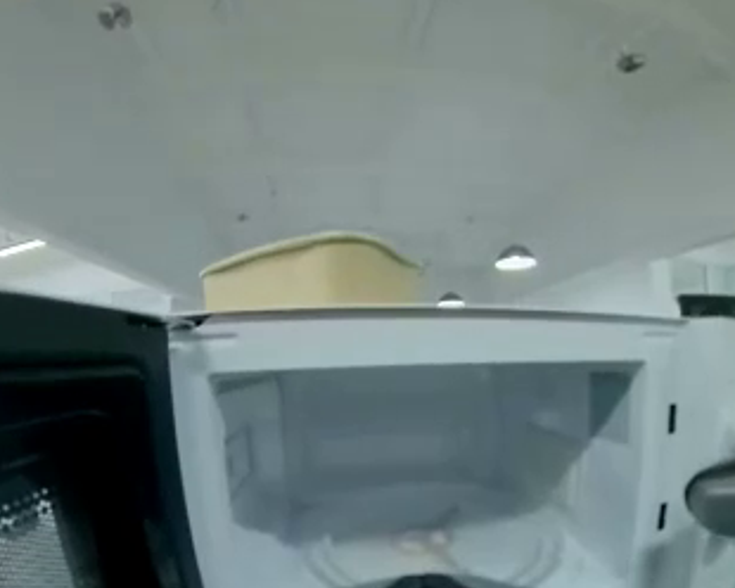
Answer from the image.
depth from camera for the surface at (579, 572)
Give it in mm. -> The camera is 196 mm from the surface at (579, 572).
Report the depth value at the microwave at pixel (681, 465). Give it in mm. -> The microwave at pixel (681, 465) sits about 183 mm away.
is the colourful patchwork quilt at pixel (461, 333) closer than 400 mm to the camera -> The camera can't see the colourful patchwork quilt from here.
